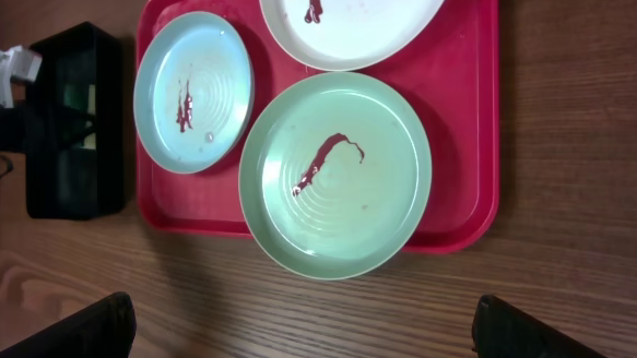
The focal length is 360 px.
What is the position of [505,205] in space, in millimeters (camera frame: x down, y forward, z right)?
(21, 282, 146)

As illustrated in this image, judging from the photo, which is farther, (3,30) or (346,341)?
(3,30)

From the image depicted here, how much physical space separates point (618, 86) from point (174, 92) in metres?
0.427

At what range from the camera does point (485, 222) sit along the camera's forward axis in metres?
0.274

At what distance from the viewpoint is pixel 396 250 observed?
0.284m

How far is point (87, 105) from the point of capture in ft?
1.669

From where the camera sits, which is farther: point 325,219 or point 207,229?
point 207,229

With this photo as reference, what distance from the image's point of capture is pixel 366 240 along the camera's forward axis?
12.27 inches

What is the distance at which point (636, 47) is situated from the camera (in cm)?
25.0

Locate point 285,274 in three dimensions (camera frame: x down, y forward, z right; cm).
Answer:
(9.9, 36.8, -3.5)

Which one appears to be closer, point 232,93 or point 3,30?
point 232,93

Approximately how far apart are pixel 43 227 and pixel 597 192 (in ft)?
2.407

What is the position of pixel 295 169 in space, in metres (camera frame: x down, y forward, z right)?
(-0.009, 0.348, -0.023)

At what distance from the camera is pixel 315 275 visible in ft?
1.017

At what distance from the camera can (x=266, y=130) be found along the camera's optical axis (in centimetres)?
35.6

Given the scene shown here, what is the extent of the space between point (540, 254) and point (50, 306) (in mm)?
692

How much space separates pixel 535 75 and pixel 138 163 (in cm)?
43.7

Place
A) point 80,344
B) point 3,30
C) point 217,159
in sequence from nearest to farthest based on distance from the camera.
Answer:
point 80,344 < point 217,159 < point 3,30

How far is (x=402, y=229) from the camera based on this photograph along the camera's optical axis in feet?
0.959

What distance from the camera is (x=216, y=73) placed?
0.399 metres

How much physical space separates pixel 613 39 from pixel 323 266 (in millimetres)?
275

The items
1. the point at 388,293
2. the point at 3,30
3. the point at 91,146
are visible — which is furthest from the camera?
the point at 3,30

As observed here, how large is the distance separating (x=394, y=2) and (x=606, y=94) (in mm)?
174
